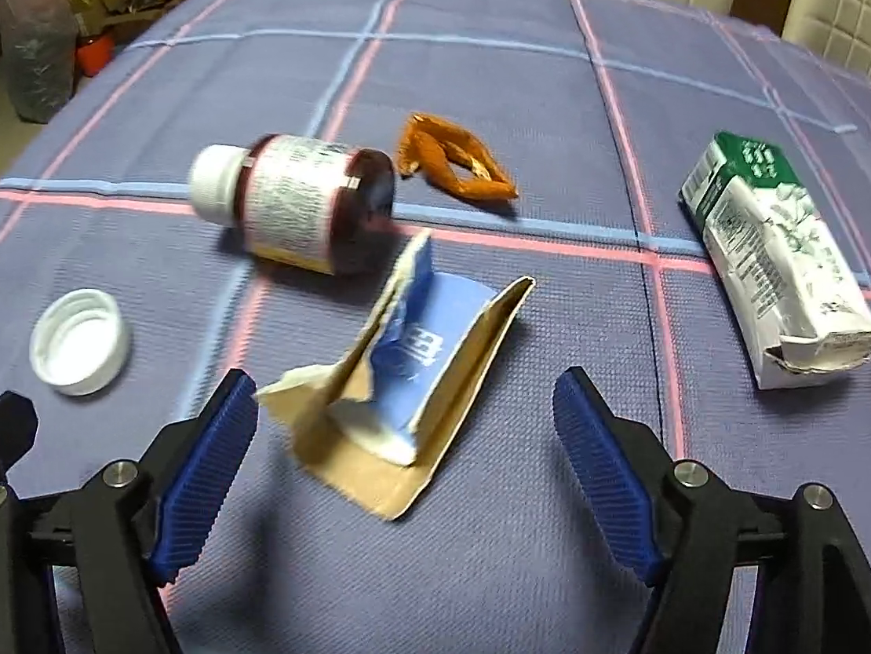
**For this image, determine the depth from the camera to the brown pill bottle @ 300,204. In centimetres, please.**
Approximately 14.6 cm

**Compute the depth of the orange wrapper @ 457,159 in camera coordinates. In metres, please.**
Approximately 0.209 m

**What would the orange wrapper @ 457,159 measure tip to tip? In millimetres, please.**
Approximately 54 mm

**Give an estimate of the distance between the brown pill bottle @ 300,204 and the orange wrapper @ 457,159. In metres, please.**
Approximately 0.088 m

